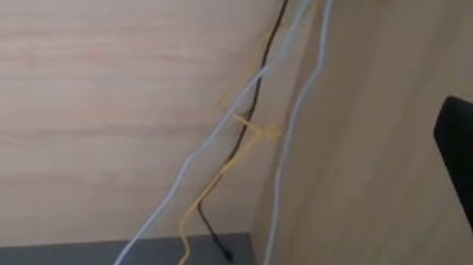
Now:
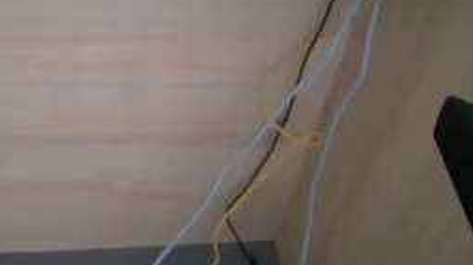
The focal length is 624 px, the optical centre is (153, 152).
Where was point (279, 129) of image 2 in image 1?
[245, 122]
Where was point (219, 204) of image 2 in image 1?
[187, 196]
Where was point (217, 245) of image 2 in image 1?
[186, 238]
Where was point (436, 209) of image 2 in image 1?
[387, 195]
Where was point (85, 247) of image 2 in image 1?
[59, 240]
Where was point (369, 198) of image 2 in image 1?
[329, 187]
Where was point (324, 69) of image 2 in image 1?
[285, 60]
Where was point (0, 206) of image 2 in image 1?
out of view
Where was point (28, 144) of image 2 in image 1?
out of view
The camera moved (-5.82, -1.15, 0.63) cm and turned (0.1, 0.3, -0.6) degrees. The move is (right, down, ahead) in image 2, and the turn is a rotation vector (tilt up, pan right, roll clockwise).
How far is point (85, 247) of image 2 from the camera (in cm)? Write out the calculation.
Match in image 1: (59, 240)
Lens distortion: small
Corrected for the turn = (59, 240) rotated by (-0.1, -0.3, 0.6) degrees = (55, 240)
Parallax in x = 55 - 85 = -30 px
Pixels from centre = 55 - 153 = -98 px
Depth = (focal length * move right - pixels from centre * move ahead) / parallax = (624 * (-5.82) - (-98) * 0.63) / (-30) = (-3631.68 - (-61.74)) / (-30) = -3569.94 / (-30) = 119.0 cm
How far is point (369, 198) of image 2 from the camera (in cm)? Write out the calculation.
Match in image 1: (329, 187)
Lens distortion: small
Corrected for the turn = (329, 187) rotated by (-0.1, -0.3, 0.6) degrees = (325, 190)
Parallax in x = 325 - 369 = -44 px
Pixels from centre = 325 - 153 = 172 px
Depth = (focal length * move right - pixels from centre * move ahead) / parallax = (624 * (-5.82) - 172 * 0.63) / (-44) = (-3631.68 - 108.36) / (-44) = -3740.04 / (-44) = 85.0 cm
